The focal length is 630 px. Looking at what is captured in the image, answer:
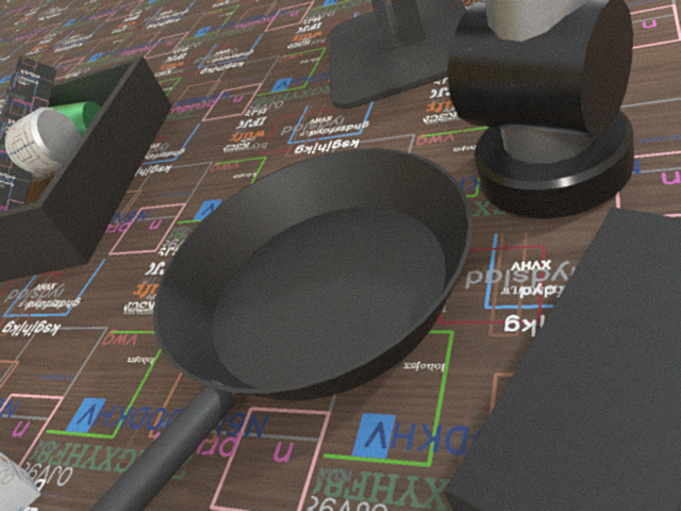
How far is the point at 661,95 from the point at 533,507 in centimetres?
38.6

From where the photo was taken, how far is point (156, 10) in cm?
120.2

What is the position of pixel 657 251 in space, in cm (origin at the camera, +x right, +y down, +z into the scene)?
(17.4, -0.2, 34.7)

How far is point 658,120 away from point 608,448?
316 mm

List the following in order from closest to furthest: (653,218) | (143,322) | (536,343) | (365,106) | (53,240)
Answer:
1. (536,343)
2. (653,218)
3. (143,322)
4. (53,240)
5. (365,106)

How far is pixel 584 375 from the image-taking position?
0.308 metres

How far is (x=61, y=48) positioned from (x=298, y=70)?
0.688 metres

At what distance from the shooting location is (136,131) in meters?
0.749

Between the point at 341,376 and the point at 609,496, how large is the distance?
0.152m

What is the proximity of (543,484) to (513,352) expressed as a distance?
0.384ft

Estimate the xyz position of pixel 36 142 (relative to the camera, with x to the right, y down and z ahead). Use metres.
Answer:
(-0.314, -0.117, 0.651)

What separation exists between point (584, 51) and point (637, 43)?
259 mm

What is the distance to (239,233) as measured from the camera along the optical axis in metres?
0.537

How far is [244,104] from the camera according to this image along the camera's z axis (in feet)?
2.521

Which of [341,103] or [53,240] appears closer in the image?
[53,240]

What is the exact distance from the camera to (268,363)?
44.1 cm

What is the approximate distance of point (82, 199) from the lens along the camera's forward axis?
63.4 centimetres

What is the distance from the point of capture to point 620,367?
0.304 m

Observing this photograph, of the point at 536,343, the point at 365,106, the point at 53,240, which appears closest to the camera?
the point at 536,343

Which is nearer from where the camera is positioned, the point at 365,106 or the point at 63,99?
the point at 365,106

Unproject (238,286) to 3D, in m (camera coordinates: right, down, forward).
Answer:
(-0.083, 0.026, 0.513)

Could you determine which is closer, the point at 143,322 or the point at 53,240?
the point at 143,322

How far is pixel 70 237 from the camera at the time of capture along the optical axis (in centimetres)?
60.8
